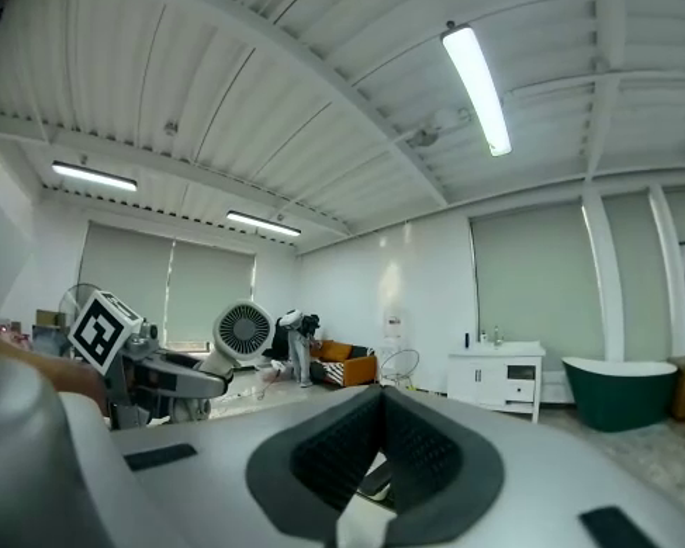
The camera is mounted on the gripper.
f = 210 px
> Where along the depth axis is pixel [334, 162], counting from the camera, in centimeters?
228.4 centimeters
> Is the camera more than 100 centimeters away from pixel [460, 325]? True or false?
true
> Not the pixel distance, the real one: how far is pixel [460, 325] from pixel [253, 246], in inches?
177.0 inches
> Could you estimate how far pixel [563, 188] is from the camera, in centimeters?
167.5 centimeters
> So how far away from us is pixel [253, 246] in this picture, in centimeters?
484.8 centimeters
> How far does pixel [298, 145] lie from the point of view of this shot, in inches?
80.4 inches
